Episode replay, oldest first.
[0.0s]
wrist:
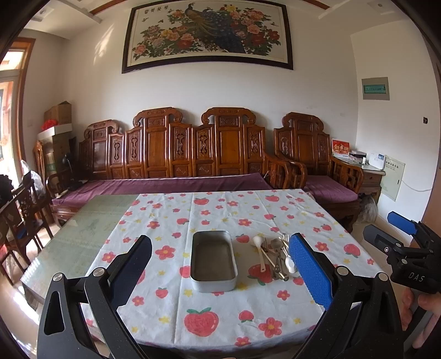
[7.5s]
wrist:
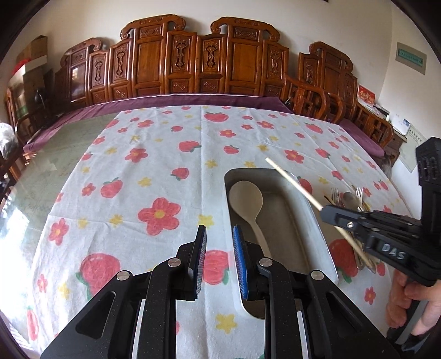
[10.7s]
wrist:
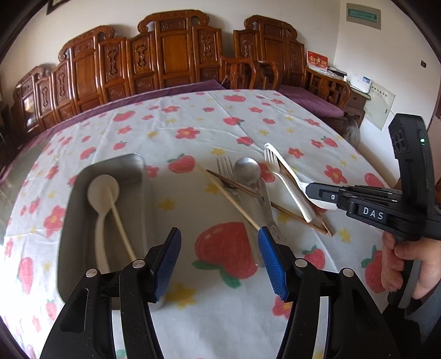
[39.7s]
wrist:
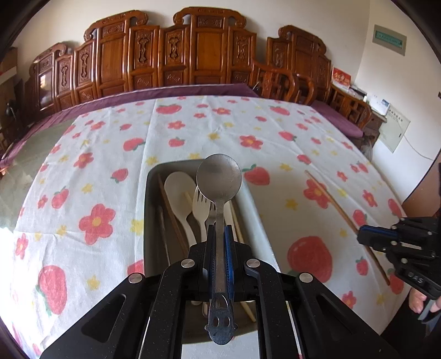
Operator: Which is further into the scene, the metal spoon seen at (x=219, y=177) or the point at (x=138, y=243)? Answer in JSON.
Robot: {"answer": "point at (x=138, y=243)"}
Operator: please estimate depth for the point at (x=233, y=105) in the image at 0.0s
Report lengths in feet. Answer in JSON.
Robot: {"answer_ft": 4.9}
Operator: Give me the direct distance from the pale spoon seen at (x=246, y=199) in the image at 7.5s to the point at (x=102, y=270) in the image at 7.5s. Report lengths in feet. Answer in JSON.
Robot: {"answer_ft": 0.8}
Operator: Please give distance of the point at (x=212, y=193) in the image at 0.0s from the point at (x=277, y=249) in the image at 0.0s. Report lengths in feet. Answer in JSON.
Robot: {"answer_ft": 1.7}
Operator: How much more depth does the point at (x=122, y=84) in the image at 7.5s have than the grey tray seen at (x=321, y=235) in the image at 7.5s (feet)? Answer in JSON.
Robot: {"answer_ft": 2.6}
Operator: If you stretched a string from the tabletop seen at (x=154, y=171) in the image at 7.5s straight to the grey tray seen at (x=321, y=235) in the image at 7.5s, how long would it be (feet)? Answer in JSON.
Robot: {"answer_ft": 1.0}
